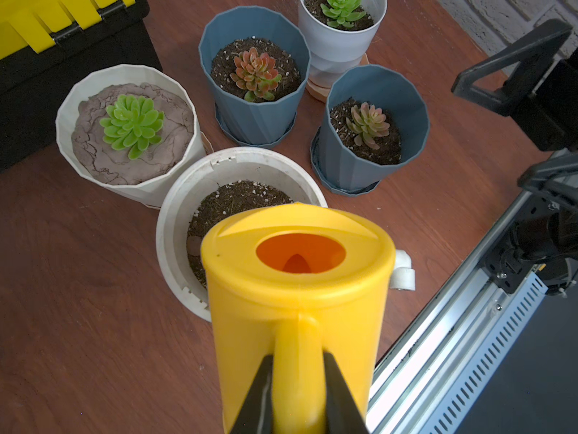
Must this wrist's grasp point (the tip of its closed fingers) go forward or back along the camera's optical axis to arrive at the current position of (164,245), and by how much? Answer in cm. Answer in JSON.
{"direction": "forward", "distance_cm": 13.8}

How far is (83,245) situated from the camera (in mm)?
353

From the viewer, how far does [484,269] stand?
15.85 inches

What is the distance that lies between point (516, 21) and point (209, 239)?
76.7 cm

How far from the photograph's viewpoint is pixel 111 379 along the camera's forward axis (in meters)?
0.32

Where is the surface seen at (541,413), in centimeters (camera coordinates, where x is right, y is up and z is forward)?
(40.2, -29.2, 35.9)

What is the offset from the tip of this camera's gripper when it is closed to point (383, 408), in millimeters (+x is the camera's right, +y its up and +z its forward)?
(134, -208, 246)

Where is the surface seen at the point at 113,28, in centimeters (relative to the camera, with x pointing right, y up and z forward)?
(-21.6, 21.8, 31.7)

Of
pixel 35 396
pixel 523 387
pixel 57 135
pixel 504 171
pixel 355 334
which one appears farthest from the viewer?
pixel 504 171

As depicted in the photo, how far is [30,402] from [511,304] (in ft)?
2.31

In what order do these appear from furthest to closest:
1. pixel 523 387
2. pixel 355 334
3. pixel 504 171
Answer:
pixel 504 171 → pixel 523 387 → pixel 355 334

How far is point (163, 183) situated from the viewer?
0.899 feet

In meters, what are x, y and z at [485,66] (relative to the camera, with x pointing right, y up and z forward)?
(0.154, 0.110, 0.186)

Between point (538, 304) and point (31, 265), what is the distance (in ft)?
2.58

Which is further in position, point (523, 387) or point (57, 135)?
point (523, 387)

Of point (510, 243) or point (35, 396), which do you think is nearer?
point (35, 396)

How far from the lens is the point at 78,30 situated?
0.29 meters

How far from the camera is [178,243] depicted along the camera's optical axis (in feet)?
0.84

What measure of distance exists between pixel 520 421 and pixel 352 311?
0.51 meters

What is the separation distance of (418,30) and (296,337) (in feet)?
2.17

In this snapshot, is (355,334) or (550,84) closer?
(355,334)

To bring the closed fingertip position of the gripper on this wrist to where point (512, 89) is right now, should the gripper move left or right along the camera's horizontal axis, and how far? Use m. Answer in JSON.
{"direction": "right", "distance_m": 0.194}

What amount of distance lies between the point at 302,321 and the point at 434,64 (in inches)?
24.32

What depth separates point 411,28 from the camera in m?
0.52

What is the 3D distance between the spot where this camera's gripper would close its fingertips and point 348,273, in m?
0.04

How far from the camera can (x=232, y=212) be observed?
286 mm

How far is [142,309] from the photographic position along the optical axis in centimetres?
34.1
